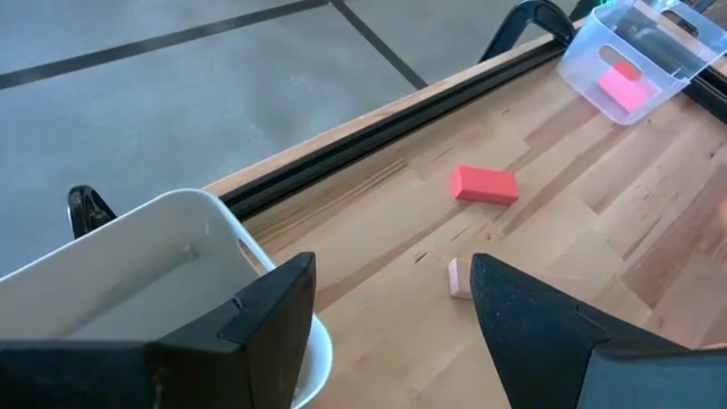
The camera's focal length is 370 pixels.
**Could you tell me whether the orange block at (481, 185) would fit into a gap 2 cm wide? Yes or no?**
No.

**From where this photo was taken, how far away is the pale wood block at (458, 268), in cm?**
Approx. 31 cm.

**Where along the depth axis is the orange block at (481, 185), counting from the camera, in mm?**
Approx. 354 mm.

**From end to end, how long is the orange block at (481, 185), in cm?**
Approx. 7 cm.

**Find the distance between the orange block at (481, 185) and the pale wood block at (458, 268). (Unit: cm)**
Approx. 9 cm.

